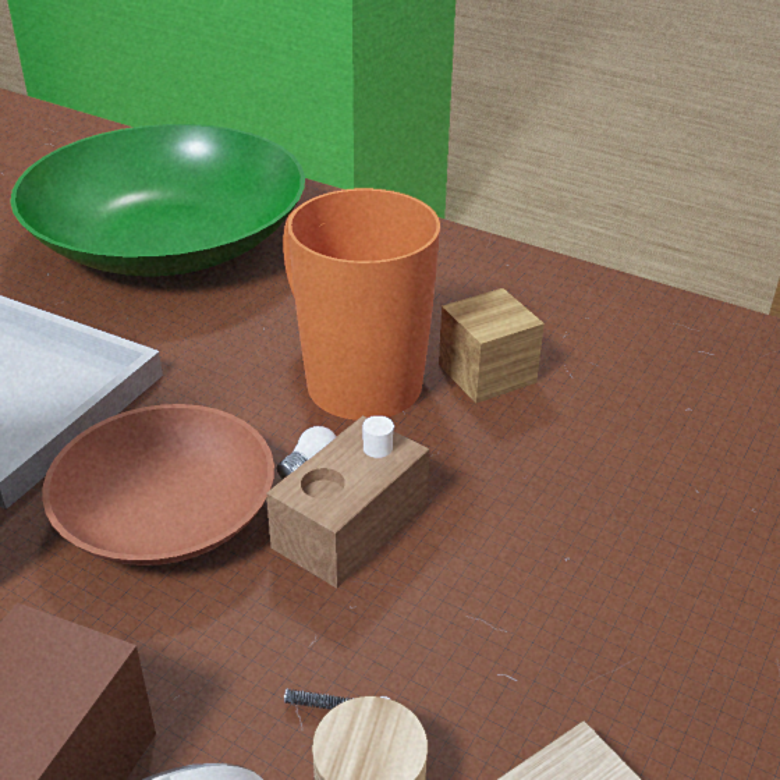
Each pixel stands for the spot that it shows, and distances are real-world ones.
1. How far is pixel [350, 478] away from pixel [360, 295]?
Approximately 3.6 inches.
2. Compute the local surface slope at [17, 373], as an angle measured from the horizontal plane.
Approximately 0°.
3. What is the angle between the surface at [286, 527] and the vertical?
Approximately 0°.
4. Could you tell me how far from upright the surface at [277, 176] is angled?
Approximately 39°.
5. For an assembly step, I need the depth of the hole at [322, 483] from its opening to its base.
Approximately 0.3 inches.
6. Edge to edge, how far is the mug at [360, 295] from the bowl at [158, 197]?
Approximately 1.9 inches.
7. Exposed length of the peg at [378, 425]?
Approximately 0.5 inches.
